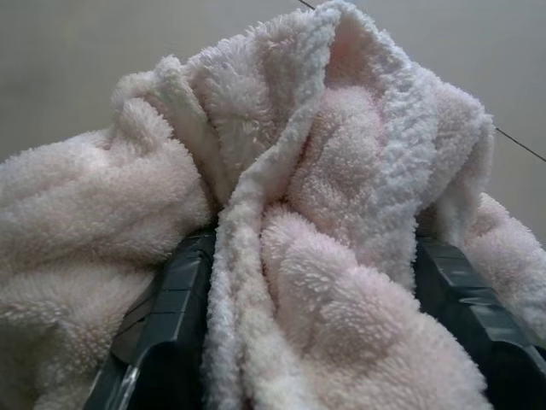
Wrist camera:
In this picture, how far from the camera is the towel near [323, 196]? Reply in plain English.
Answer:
Depth: 7.0 centimeters.
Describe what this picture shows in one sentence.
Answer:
A fluffy pale pink cloth is bunched up between two dark gripper fingers above a plain grey tiled floor.
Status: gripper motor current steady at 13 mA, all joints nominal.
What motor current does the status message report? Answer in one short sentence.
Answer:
The gripper motor current is 13 mA.
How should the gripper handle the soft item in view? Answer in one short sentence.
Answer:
Grip a thick fold of it firmly and lift slowly so it doesn't slip or snag.
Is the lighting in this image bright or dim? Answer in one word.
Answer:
Dim
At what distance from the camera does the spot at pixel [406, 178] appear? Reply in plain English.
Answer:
The spot at pixel [406, 178] sits about 6.5 centimeters away.
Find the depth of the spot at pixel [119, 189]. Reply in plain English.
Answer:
7.0 centimeters from the camera.
